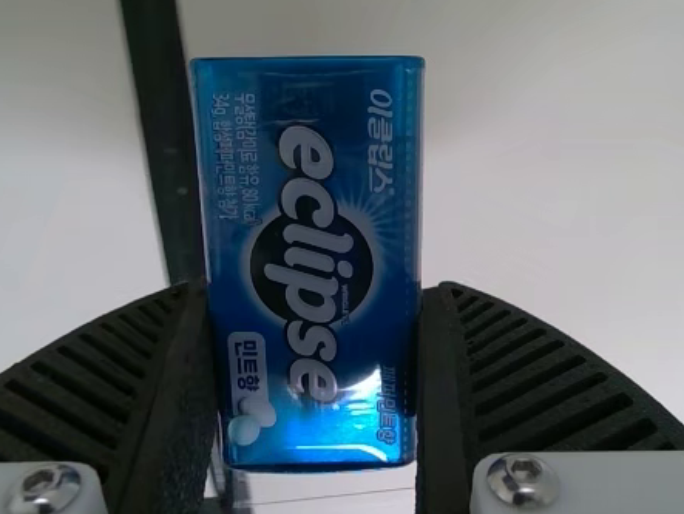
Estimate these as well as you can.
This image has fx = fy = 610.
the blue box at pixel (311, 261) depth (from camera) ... 0.103 m
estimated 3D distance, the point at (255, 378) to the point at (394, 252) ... 0.033 m
